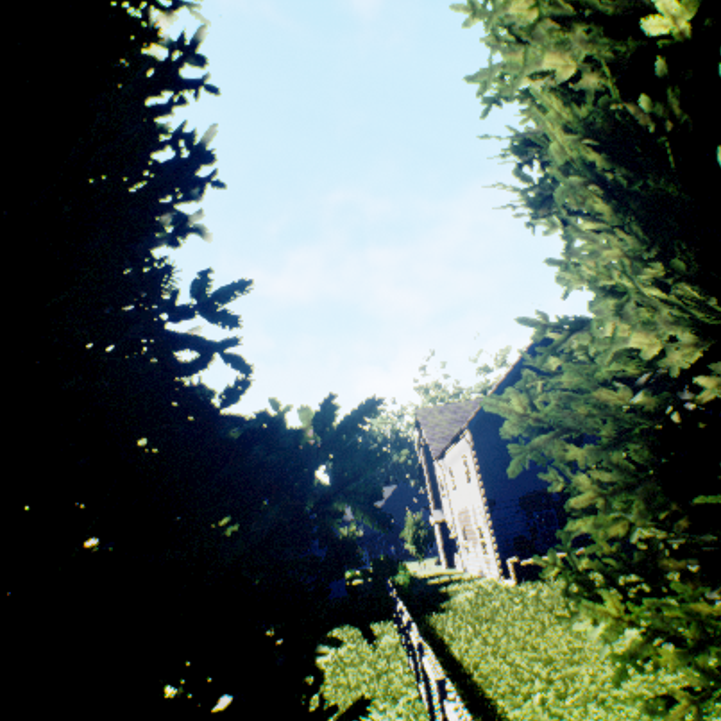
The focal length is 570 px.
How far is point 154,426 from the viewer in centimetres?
296

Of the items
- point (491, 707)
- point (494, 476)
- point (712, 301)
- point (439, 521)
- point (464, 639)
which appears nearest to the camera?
point (712, 301)

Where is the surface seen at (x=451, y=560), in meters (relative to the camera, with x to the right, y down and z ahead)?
(6.21, 13.40, 39.28)

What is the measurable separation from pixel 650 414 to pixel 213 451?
138 inches

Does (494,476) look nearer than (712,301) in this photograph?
No

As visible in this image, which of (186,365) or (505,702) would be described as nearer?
(186,365)

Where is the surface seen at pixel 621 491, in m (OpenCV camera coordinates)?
(2.09, 1.03, 4.54)

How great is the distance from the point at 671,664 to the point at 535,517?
942 inches

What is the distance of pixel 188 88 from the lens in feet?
14.8

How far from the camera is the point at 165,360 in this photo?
2676mm

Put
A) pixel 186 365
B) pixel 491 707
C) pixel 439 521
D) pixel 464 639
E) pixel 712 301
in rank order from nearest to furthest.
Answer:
1. pixel 186 365
2. pixel 712 301
3. pixel 491 707
4. pixel 464 639
5. pixel 439 521

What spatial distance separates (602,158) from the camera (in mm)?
4923

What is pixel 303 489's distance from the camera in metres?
2.77

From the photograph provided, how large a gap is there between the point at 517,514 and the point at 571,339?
22.4m

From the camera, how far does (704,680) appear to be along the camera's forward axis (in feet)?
12.7

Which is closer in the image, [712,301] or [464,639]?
[712,301]

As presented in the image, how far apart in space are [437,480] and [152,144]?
3926cm

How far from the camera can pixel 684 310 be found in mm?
4005

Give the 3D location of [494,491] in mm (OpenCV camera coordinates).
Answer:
(6284, 6024, 26812)

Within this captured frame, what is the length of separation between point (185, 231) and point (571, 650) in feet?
35.8

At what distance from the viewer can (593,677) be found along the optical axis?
9.34m

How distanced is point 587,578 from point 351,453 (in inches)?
117

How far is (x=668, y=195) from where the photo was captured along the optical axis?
4435 millimetres
